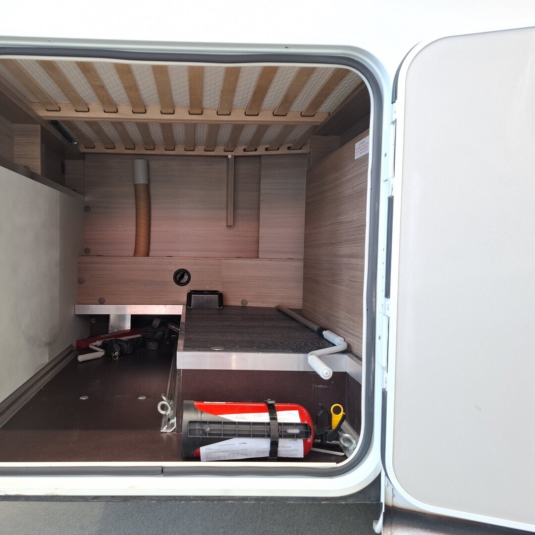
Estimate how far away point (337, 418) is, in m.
0.999
